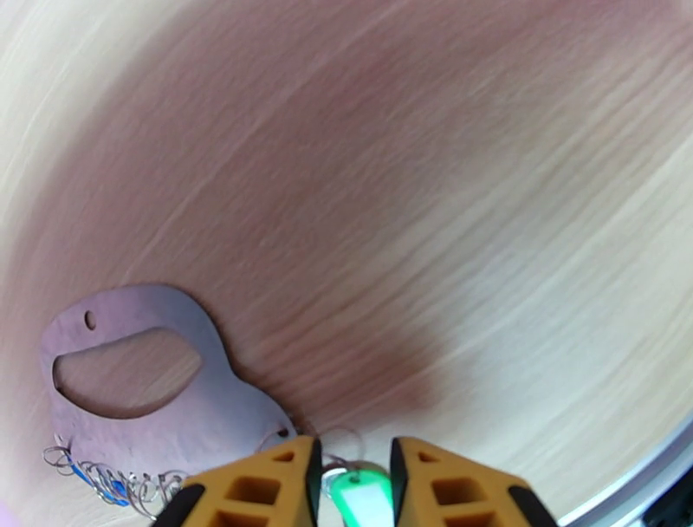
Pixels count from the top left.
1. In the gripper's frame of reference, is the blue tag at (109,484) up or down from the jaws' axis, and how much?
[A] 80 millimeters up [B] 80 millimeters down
B
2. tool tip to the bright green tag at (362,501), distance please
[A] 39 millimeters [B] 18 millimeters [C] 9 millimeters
A
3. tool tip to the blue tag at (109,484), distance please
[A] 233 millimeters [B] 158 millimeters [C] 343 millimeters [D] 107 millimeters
B
